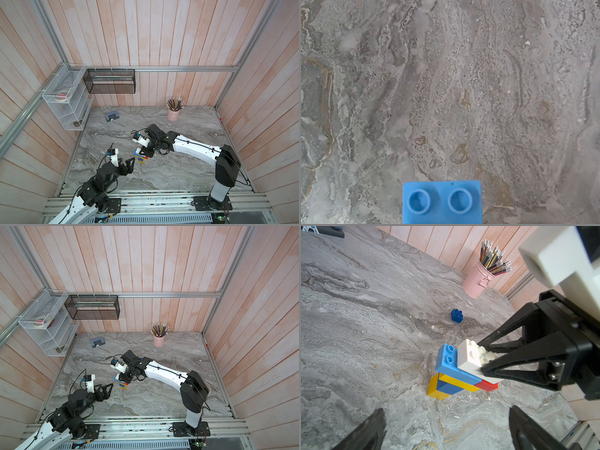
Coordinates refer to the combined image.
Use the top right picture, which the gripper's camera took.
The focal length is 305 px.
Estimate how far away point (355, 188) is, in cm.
24.8
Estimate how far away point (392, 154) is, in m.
0.249
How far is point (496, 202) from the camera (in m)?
0.230
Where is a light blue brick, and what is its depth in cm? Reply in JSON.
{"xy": [441, 203], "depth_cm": 11.1}
